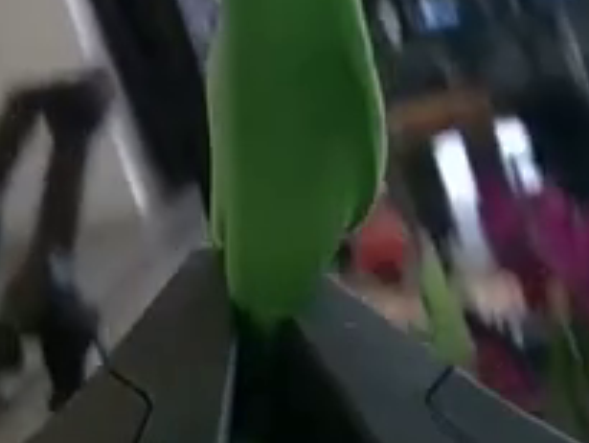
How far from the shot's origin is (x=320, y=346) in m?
0.082

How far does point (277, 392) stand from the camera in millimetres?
93

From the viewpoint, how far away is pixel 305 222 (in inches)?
3.61

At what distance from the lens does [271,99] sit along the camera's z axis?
8.8 cm

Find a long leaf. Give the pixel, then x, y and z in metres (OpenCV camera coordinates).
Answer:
(285, 35), at (-0.001, -0.017, 0.086)

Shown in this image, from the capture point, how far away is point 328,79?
8.8 centimetres

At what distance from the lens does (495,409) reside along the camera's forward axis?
0.238ft
